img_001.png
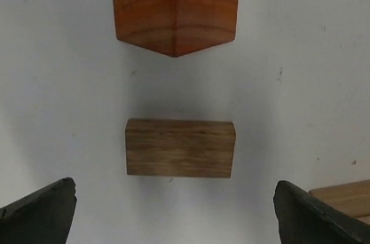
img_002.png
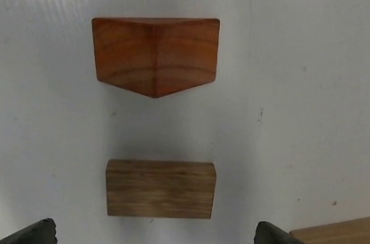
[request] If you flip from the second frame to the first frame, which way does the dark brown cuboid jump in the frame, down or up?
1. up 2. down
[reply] 1.
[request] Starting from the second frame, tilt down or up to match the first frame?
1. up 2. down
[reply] 2.
